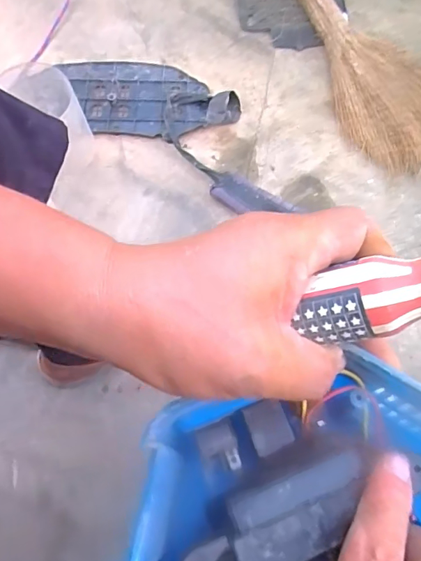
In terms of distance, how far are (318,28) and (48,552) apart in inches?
36.64

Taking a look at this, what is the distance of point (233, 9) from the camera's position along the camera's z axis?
0.899m

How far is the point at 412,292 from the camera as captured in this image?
178 mm

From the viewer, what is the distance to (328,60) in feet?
2.728

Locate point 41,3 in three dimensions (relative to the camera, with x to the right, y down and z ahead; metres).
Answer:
(-0.340, -0.558, 0.925)

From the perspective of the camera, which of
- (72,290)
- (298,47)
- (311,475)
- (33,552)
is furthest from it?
(298,47)

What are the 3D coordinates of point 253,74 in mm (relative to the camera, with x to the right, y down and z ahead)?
(80, -386, 848)

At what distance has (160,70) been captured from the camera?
0.850 meters

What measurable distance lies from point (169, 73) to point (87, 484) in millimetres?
689

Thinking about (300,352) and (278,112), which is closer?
(300,352)

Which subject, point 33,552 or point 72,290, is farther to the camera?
point 33,552

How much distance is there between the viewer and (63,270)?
18.3 centimetres

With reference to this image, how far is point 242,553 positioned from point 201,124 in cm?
72.8

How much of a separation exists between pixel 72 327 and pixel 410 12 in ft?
3.231

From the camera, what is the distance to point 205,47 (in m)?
0.879

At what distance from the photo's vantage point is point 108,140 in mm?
814

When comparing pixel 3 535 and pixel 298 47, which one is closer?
pixel 3 535

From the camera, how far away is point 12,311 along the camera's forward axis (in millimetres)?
186

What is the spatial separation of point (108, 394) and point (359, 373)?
1.638 ft

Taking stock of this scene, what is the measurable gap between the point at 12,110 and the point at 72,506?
0.512 m

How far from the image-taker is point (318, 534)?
0.204 meters

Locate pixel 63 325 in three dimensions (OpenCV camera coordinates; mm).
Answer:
(-57, 17, 185)

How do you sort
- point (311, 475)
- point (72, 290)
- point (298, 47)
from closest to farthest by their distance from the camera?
point (72, 290) < point (311, 475) < point (298, 47)
